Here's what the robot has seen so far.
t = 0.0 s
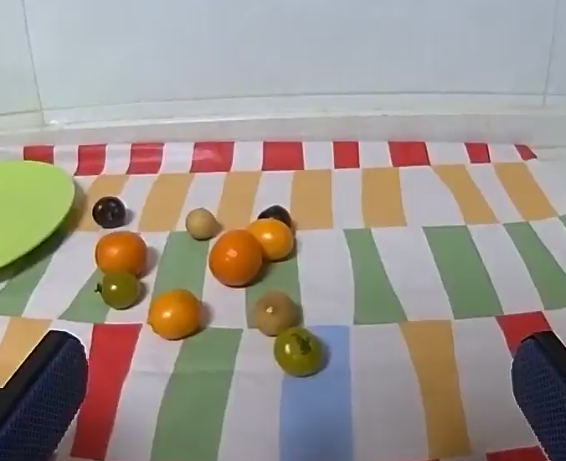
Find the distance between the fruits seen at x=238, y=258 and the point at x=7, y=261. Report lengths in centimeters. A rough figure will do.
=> About 19 cm.
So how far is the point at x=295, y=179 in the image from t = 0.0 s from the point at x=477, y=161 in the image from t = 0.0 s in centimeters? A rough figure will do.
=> About 19 cm.
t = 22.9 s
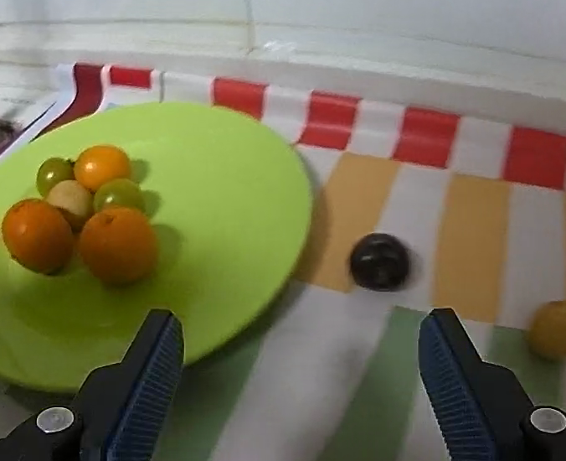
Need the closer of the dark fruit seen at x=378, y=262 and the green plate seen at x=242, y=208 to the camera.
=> The dark fruit.
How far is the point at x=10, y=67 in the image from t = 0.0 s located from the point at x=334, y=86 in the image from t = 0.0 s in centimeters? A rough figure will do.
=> About 37 cm.
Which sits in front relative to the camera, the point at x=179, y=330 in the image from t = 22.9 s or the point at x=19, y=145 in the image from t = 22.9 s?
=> The point at x=179, y=330 in the image from t = 22.9 s.
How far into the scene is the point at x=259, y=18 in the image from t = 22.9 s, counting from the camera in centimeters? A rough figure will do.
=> About 33 cm.
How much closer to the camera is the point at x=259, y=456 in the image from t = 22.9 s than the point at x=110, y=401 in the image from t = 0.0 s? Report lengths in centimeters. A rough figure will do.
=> 9 cm.
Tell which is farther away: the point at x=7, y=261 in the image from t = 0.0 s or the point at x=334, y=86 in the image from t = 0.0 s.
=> The point at x=334, y=86 in the image from t = 0.0 s.
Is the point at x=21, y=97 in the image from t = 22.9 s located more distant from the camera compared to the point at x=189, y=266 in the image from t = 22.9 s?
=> Yes.
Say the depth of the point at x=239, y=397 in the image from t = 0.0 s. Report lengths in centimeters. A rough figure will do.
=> About 29 cm.
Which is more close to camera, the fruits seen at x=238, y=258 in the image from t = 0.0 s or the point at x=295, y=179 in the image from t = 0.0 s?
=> The fruits seen at x=238, y=258 in the image from t = 0.0 s.
